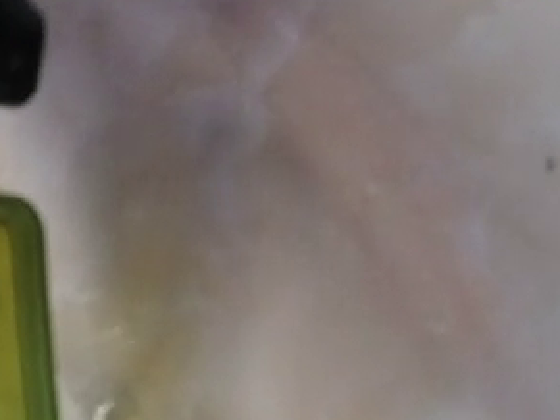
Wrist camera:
**Question:** Pick the nearer of the spot at pixel (416, 384) and the spot at pixel (256, 122). Use a full sentence.
**Answer:** When the spot at pixel (416, 384) and the spot at pixel (256, 122) are compared by distance to the camera, the closer is the spot at pixel (416, 384).

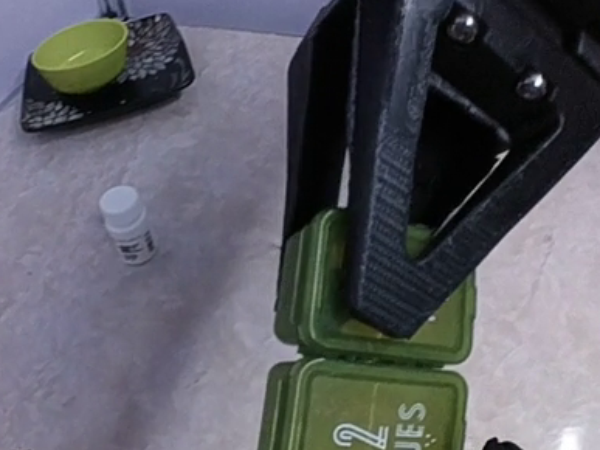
**Question:** Pick the nearer of the spot at pixel (13, 191) and the spot at pixel (507, 353). Use a full sentence.
**Answer:** When the spot at pixel (13, 191) and the spot at pixel (507, 353) are compared by distance to the camera, the closer is the spot at pixel (507, 353).

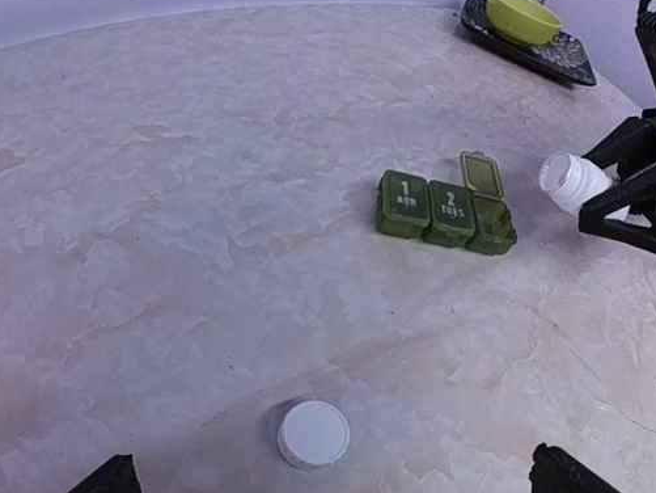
**Question:** Pick the nearer of the spot at pixel (79, 392) and the spot at pixel (177, 60). Use a full sentence.
**Answer:** When the spot at pixel (79, 392) and the spot at pixel (177, 60) are compared by distance to the camera, the closer is the spot at pixel (79, 392).

